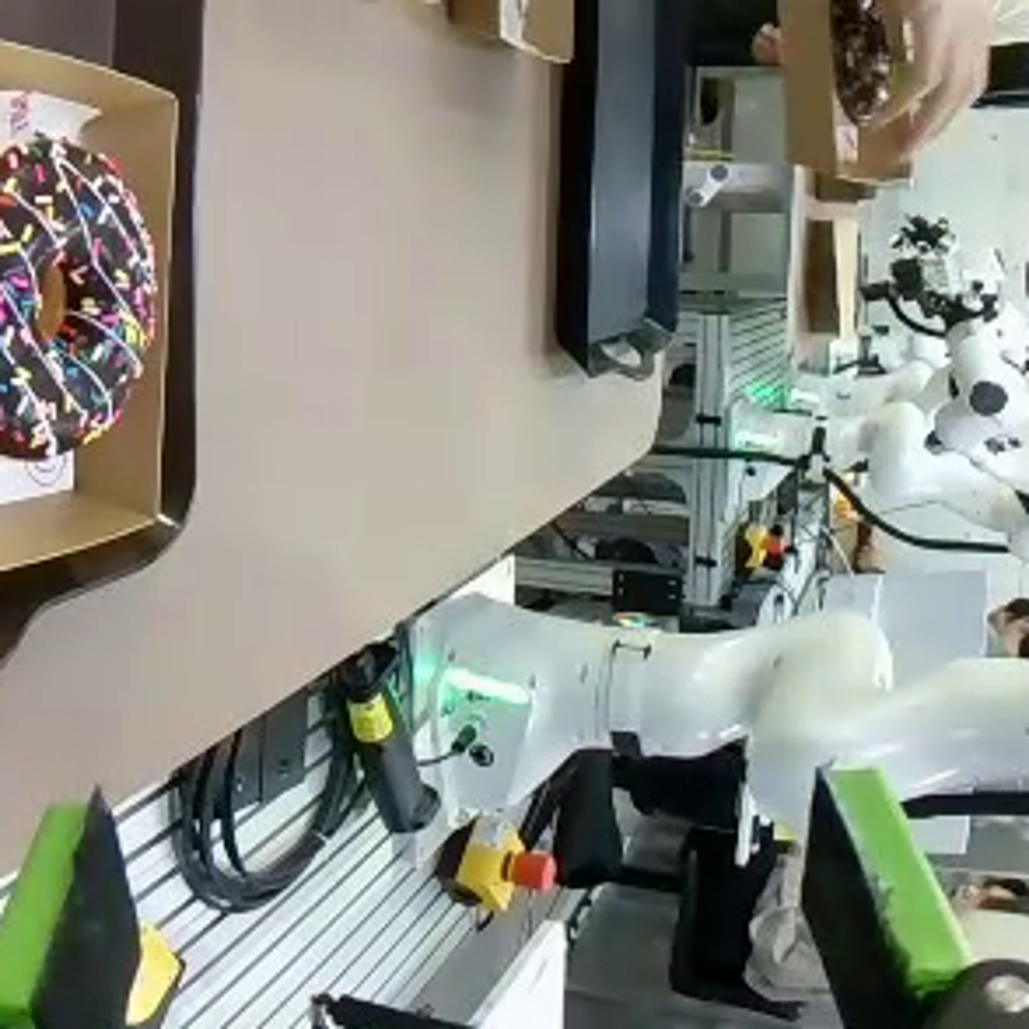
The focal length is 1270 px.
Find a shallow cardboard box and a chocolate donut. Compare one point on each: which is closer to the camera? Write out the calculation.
Shallow cardboard box: pixel (113, 498), depth ≈ 41.1 cm
Chocolate donut: pixel (19, 383), depth ≈ 33.5 cm
Depths: 33.5 < 41.1
Answer: chocolate donut
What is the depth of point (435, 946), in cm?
115.2
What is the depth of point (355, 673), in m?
0.910
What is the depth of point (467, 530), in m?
0.801
